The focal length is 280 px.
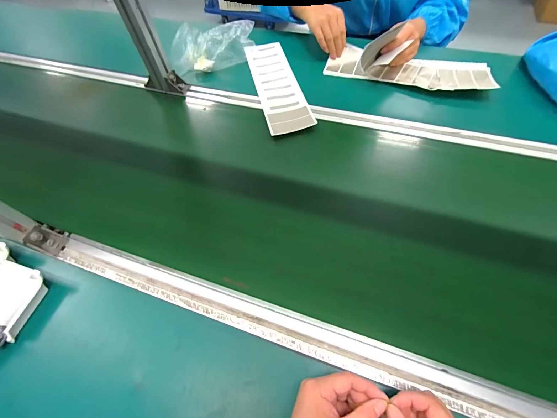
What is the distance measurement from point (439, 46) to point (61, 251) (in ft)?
3.38

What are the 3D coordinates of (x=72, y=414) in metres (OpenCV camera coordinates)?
(-0.273, 0.271, 0.364)

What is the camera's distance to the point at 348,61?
706 millimetres

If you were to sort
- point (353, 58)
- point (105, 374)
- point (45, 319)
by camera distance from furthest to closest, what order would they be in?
point (353, 58), point (45, 319), point (105, 374)

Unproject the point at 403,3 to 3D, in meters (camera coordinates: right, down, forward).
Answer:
(0.359, -0.588, 0.788)

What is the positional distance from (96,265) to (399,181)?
0.58 metres

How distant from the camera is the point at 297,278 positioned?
43.9 cm

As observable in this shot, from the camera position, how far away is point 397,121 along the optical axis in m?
0.57

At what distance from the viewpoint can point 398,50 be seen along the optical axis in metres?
0.63

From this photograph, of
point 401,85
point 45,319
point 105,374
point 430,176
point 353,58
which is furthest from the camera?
point 353,58

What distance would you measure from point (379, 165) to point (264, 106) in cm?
29.1

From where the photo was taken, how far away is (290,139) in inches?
23.38

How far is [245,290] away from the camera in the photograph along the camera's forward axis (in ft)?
1.40

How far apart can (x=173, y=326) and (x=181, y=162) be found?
0.33 m

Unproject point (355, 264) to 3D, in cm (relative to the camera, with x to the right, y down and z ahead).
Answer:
(12.4, 8.9, 44.3)

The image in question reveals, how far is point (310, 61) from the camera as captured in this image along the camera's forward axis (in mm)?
734

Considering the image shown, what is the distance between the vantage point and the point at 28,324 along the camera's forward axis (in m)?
0.42

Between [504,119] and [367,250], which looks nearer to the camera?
[367,250]

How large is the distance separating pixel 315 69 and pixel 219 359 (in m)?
0.68

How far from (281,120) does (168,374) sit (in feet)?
1.65

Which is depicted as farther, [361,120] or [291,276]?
[361,120]

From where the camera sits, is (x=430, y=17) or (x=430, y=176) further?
(x=430, y=17)

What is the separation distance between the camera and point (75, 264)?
470 millimetres
